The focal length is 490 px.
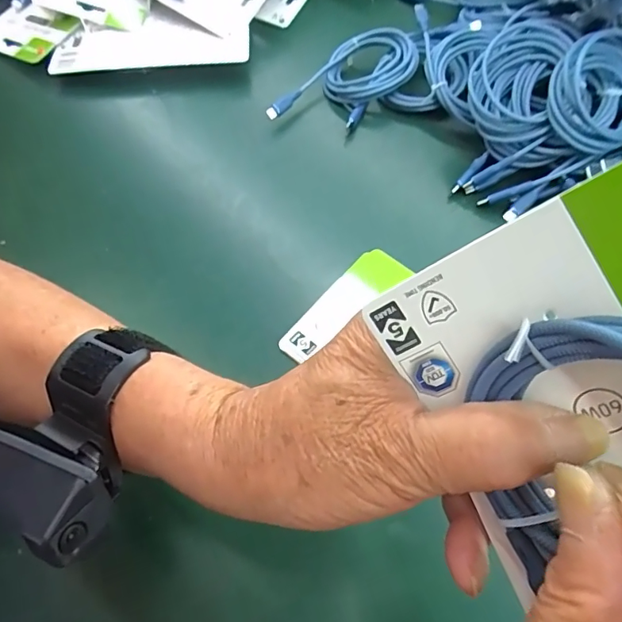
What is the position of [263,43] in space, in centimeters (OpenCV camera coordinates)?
(-4.7, -26.6, 48.5)

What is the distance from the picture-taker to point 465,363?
15.8 cm

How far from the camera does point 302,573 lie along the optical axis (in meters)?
0.261

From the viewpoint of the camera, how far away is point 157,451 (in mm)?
181

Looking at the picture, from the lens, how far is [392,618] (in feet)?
0.809

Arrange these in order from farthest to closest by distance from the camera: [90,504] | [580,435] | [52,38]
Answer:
[52,38]
[90,504]
[580,435]

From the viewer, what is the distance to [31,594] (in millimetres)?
252

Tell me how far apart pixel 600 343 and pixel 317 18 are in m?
0.491

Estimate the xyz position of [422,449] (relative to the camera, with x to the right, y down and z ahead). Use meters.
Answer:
(0.034, 0.042, 0.147)

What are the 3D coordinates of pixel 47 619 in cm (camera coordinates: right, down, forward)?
(-13.4, 15.7, 24.8)

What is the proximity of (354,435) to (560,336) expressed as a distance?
0.067 metres

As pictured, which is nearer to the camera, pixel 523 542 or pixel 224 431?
pixel 523 542

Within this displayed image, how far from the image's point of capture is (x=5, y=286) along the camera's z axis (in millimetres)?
237

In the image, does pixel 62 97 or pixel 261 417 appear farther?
pixel 62 97

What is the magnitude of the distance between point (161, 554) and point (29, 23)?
50.7 cm

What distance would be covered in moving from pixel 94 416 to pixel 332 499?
0.346 feet

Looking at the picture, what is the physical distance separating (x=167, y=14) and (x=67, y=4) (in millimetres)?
91

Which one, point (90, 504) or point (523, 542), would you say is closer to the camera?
point (523, 542)

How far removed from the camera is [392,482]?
0.150 metres

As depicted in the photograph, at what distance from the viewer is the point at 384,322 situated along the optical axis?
0.161m

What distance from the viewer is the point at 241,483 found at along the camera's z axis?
0.543ft

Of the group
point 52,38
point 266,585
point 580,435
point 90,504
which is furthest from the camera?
point 52,38

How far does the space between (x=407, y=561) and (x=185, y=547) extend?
0.391 ft
